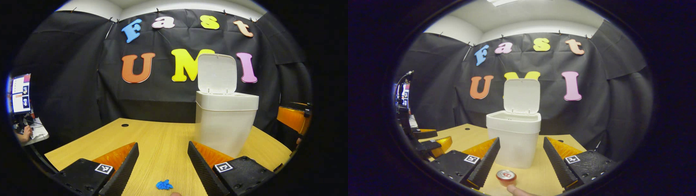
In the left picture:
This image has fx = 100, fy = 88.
(1) how far away is pixel (106,34) from the wooden desktop at (159,137)
A) 235.1 centimeters
B) 130.3 centimeters
Solution: B
(2) Tell me the distance between pixel (107,117) and pixel (134,172).
A) 41.6 centimeters
B) 74.8 centimeters
Solution: B
(3) How far from the camera would you say the wooden desktop at (159,137) is?
A) 34.5 centimeters
B) 24.3 centimeters
C) 17.2 centimeters
D) 48.9 centimeters
Solution: D
(4) Find the depth of pixel (171,141).
A) 79.0 centimeters
B) 25.3 centimeters
C) 44.7 centimeters
D) 139.7 centimeters
Solution: C
